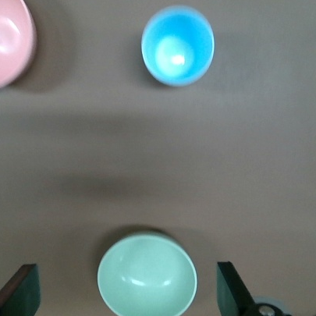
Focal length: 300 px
* **the green bowl seen at x=146, y=278 vertical misalignment, end effector frame (centimeters):** 15.5 down
* **the green bowl seen at x=146, y=278 lateral side vs the fingertips:** right
* **sensor-to-green bowl seen at x=146, y=278 distance (centimeters):** 45.0
